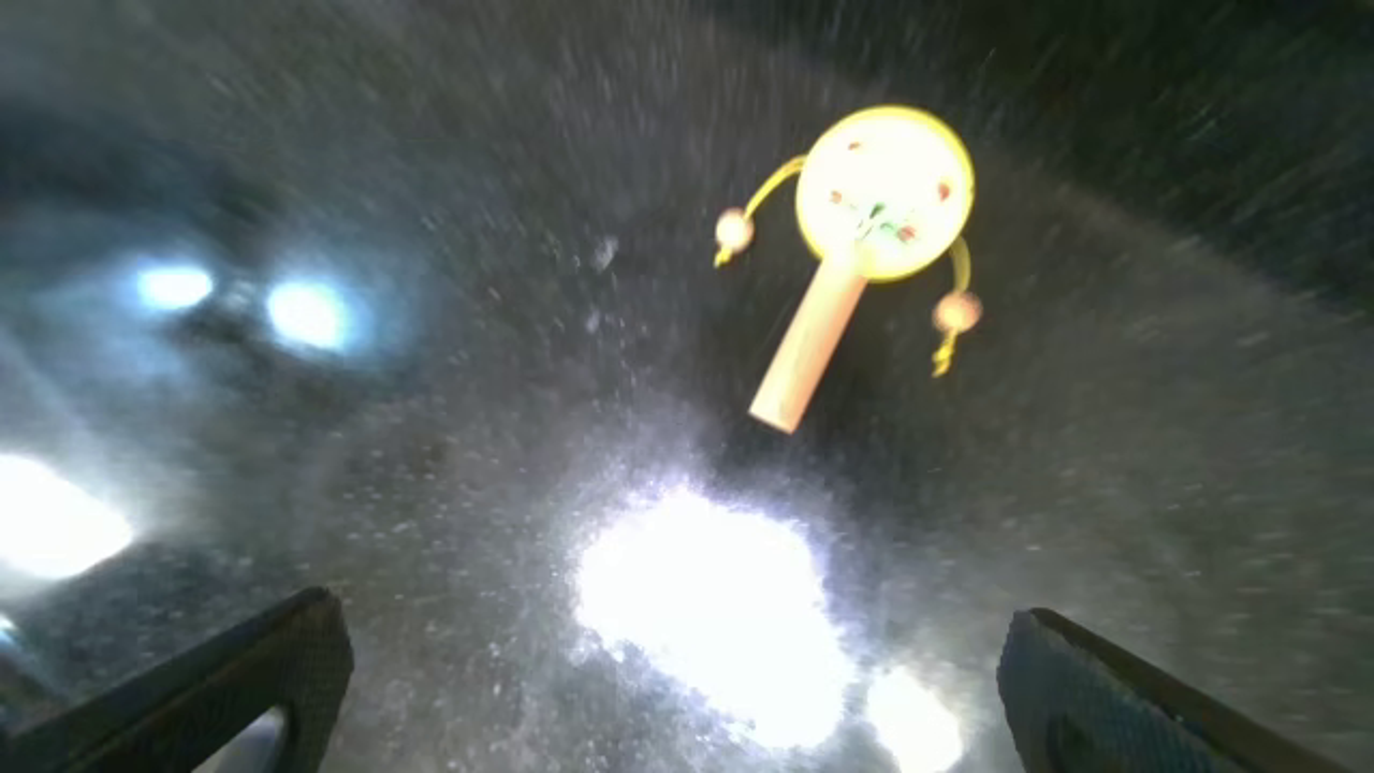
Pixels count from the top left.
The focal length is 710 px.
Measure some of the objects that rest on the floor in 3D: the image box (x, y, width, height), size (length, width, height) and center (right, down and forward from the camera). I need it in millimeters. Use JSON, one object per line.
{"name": "wooden rattle drum", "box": [717, 105, 264, 329], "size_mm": [81, 73, 15], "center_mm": [48, -35, 205]}

